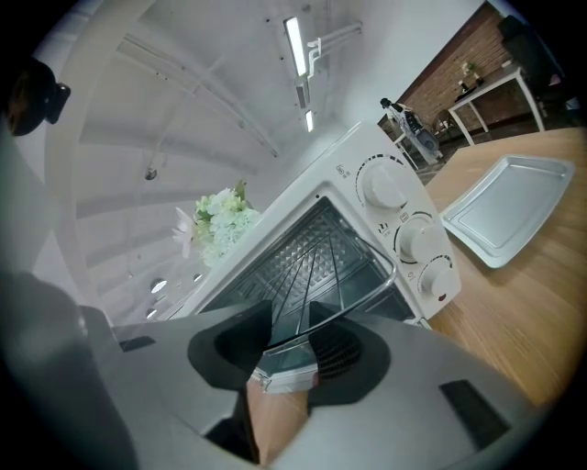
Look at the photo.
Q: the camera and the control knobs located at (409, 240) less than 20 centimetres apart? (yes/no)
A: Yes.
Q: Roughly how far is the control knobs located at (409, 240) from the oven located at (410, 220) in the actual scene?
A: Straight line: 1.9 centimetres.
Q: closest to cam between the oven located at (410, 220) and the spot at pixel (249, 145)?
A: The oven located at (410, 220) is nearer the lens.
